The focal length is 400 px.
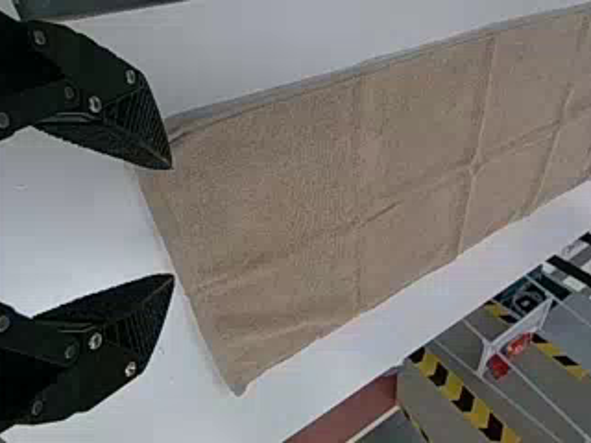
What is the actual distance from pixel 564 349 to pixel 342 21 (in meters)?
2.697

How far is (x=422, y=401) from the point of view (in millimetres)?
2584

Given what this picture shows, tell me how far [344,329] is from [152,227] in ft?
1.079

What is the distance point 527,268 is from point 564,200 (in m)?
0.159

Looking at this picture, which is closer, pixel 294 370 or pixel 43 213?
pixel 43 213

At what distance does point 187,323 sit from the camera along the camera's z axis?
39.7 cm

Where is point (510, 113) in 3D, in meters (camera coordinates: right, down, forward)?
(0.282, -0.142, 0.510)

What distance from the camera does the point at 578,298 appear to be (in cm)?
255.8

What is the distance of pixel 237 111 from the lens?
1.031ft

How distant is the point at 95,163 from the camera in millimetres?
283

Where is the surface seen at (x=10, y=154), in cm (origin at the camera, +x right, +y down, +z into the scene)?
(-17.7, -4.2, 25.5)

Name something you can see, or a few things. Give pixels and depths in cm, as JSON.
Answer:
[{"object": "towel", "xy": [314, 202], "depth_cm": 40.1}]

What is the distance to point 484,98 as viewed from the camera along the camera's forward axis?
0.467 metres

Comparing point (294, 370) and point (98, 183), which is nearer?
point (98, 183)

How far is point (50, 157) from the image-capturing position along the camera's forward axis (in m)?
0.268

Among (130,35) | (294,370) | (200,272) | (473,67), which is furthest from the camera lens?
(294,370)

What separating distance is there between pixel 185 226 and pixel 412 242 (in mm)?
315

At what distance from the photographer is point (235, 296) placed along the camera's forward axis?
0.404 meters
